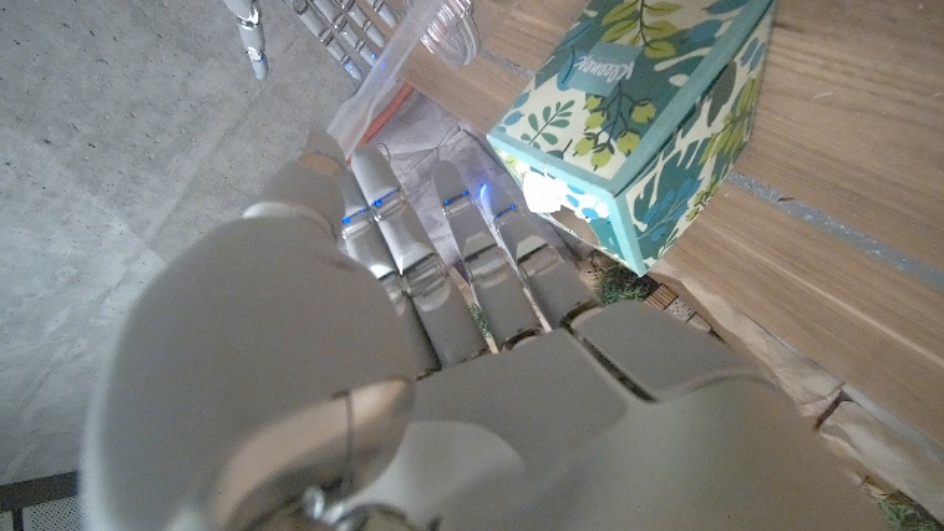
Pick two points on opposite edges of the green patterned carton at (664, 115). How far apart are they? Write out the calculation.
Actual span ≈ 14.3 cm
Endpoints: (564, 38), (731, 166)
Apparent span = √((731 − 564)² + (166 − 38)²) = 210 px
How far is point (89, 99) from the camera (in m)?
0.633
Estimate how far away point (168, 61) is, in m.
0.675
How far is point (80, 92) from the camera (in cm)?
62.1
